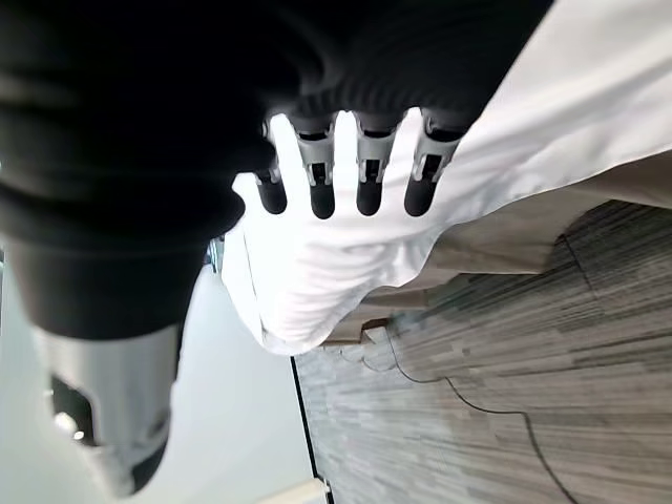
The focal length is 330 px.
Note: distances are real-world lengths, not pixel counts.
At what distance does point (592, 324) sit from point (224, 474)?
2034mm

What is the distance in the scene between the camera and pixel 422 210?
0.152 m

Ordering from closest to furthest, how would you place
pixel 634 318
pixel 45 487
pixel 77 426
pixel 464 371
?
1. pixel 77 426
2. pixel 634 318
3. pixel 464 371
4. pixel 45 487

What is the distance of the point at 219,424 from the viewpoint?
6.705ft

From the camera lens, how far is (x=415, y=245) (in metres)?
0.366

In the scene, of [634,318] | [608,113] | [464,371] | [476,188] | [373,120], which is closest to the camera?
[373,120]

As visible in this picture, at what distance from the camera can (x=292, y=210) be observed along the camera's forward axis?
0.398 m

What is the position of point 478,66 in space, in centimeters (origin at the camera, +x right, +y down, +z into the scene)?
(3.3, -4.2, 7.0)

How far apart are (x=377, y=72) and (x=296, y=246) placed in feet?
1.183

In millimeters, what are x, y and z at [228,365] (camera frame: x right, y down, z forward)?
(-603, 644, 2181)

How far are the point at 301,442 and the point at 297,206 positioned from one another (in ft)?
6.924

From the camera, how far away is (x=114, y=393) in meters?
0.066

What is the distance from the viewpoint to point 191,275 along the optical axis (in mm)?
67

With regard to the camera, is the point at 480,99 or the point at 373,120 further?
the point at 373,120

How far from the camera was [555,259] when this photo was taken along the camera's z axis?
2.194 ft

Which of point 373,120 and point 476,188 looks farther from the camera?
point 476,188

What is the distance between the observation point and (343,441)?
5.550 ft

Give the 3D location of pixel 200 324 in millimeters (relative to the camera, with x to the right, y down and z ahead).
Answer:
(-806, 383, 2228)

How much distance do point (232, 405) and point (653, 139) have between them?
2263 millimetres

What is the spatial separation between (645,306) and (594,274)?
89 millimetres

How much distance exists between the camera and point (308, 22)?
53 mm

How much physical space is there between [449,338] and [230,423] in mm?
1633

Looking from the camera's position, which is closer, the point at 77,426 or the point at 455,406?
the point at 77,426
